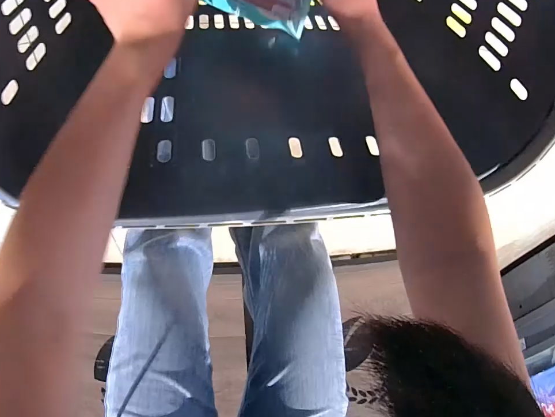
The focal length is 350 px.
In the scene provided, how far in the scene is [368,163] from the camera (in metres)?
0.303

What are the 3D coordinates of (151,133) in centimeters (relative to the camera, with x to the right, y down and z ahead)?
(-10.7, -6.4, 28.2)

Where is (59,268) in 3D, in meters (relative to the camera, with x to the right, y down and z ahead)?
(-0.104, 0.031, 0.147)

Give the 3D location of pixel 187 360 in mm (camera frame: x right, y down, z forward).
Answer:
(-94, 171, 359)

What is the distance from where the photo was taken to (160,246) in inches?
14.99

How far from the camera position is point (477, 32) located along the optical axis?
30.4 centimetres

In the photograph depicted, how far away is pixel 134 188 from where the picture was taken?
0.258 m

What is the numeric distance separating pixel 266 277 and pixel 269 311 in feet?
0.152

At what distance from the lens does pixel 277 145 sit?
0.296 meters

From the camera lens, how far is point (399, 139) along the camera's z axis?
0.783 ft

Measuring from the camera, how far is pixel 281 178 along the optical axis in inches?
11.10

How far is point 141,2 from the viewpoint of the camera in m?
0.200

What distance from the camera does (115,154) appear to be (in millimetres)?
190
